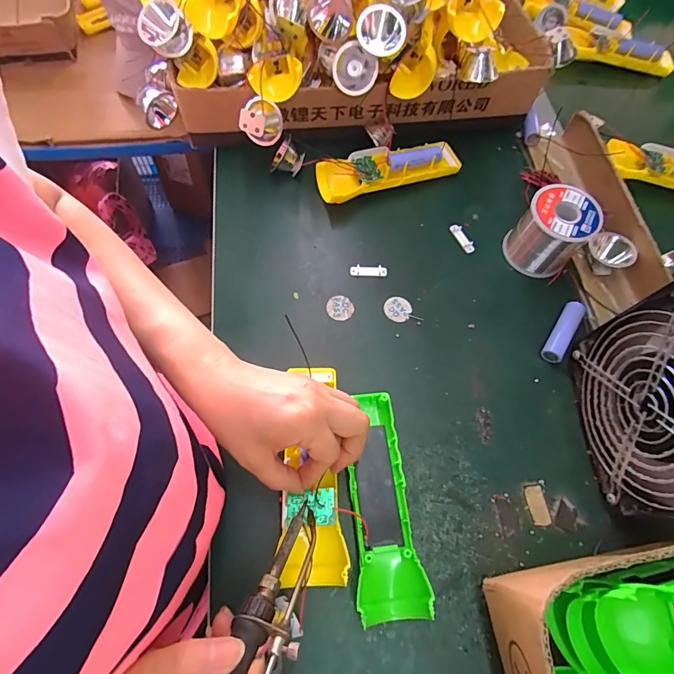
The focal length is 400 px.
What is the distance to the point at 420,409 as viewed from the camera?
359 mm

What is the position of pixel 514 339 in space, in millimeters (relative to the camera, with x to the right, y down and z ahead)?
(173, 2, 392)

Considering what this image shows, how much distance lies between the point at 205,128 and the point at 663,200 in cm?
54.8

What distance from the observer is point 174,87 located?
1.356 ft

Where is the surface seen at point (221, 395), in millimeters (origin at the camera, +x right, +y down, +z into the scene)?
(-73, 37, 256)

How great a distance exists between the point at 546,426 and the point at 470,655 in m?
0.19

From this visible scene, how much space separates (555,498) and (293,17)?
0.49 meters

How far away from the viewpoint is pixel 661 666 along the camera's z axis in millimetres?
223

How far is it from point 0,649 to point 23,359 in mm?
86

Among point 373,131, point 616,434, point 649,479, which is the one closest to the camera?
point 649,479

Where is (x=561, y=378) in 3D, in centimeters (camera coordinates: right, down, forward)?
(20.9, 3.8, 37.7)

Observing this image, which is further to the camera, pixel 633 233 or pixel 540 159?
pixel 540 159

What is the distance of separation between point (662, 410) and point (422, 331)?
0.619 feet

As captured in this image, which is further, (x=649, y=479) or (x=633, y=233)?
(x=633, y=233)

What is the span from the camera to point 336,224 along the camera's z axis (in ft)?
1.46

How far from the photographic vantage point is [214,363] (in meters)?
0.27

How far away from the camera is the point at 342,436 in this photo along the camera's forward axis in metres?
0.28

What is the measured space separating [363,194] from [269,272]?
0.14 metres

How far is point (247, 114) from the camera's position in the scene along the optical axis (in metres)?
0.40

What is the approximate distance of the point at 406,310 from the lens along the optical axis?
398 millimetres

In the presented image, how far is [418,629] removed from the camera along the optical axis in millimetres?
290

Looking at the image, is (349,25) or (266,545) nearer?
(266,545)

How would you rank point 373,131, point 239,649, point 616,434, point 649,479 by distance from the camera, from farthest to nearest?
point 373,131
point 616,434
point 649,479
point 239,649
